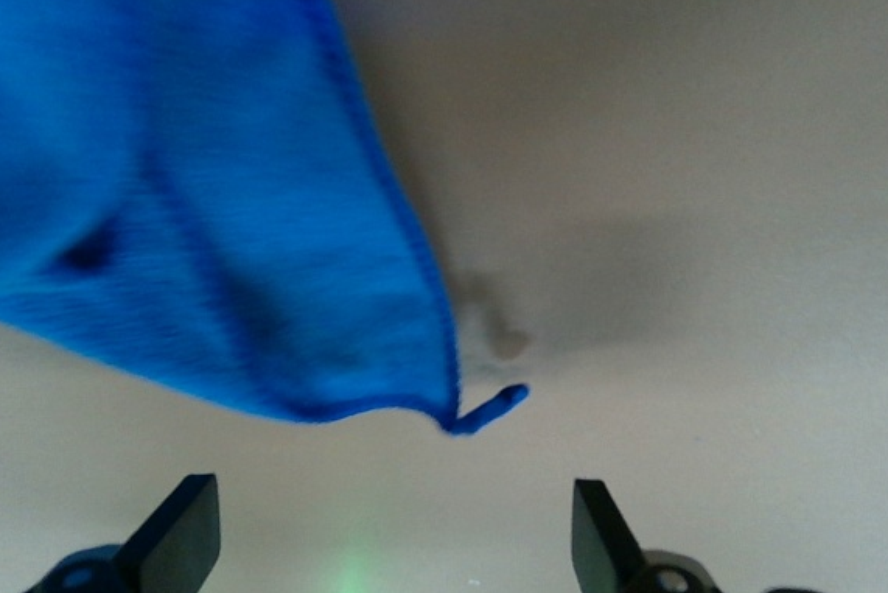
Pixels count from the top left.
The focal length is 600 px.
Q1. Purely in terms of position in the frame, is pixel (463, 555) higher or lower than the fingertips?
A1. lower

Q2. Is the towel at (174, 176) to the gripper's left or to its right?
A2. left

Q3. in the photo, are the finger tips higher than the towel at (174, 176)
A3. no

